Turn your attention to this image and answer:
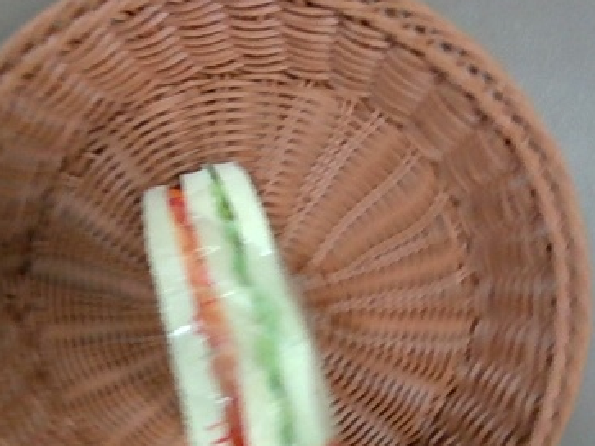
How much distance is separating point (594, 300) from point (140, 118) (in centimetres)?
23.6

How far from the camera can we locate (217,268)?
238 millimetres

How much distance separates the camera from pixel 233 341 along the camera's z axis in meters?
0.216

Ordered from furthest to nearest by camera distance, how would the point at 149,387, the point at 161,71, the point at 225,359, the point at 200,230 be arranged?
the point at 149,387 → the point at 161,71 → the point at 200,230 → the point at 225,359

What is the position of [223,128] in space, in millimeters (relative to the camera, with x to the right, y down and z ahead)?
(-34, -42, 293)

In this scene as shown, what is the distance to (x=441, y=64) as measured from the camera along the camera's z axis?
25.0 cm

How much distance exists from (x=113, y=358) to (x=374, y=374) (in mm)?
129

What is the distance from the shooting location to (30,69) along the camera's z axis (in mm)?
253

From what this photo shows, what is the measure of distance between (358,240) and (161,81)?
115 millimetres

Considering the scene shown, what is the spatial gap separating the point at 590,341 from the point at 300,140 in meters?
0.177

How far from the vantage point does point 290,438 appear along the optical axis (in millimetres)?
200

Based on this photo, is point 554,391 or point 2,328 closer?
point 554,391

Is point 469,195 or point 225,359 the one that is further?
point 469,195

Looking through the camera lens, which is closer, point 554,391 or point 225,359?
point 225,359

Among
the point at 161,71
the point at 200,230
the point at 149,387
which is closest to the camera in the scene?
the point at 200,230

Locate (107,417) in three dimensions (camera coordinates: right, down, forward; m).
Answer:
(-0.096, 0.098, 0.310)

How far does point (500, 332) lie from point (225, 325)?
139 millimetres

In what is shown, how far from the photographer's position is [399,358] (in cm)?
30.5

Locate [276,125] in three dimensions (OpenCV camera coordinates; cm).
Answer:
(-1.0, -4.3, 29.3)

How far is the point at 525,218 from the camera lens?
0.268 m

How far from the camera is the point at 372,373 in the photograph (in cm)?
30.5

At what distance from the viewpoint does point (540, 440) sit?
265mm

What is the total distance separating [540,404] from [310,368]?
113 millimetres
